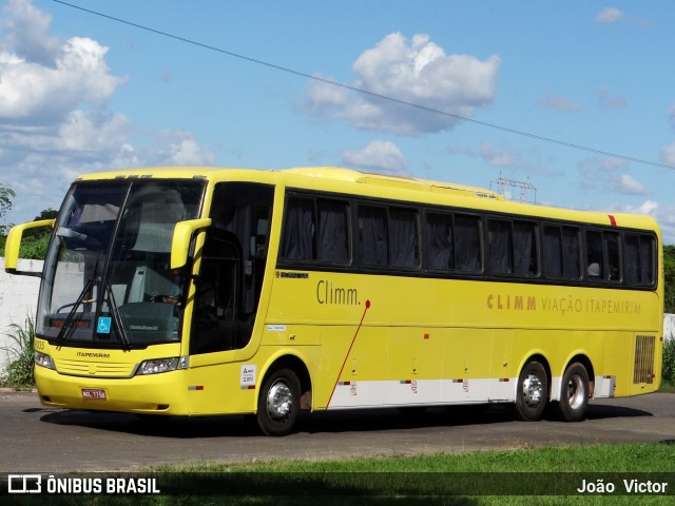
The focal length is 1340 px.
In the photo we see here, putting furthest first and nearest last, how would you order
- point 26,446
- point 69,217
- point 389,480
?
point 69,217
point 26,446
point 389,480

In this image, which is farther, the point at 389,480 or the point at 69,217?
the point at 69,217

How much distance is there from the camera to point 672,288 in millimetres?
51625

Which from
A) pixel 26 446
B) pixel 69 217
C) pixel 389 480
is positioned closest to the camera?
pixel 389 480

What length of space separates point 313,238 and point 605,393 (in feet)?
29.0

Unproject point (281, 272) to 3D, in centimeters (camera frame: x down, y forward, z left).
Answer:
(26, 1784, 75)

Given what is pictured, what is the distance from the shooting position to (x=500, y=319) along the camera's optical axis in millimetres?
22203

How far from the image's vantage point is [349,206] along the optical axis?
63.0 feet

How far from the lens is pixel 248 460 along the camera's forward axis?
1423cm

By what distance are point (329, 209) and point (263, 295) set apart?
6.45 feet

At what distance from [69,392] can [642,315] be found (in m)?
12.8

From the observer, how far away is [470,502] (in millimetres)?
11156

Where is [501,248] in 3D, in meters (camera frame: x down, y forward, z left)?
(-0.08, 22.31, -2.74)

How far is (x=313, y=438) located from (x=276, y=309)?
1841 mm

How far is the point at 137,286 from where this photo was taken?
16.6 m

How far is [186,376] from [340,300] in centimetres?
323

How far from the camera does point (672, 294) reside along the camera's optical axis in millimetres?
48375

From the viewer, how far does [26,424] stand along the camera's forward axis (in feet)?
58.0

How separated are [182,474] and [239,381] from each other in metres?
5.32

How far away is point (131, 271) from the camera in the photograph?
16656 mm

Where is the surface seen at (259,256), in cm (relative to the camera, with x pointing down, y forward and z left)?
(5, 1752, 102)

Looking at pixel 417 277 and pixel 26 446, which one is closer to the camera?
pixel 26 446

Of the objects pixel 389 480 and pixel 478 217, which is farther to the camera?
pixel 478 217
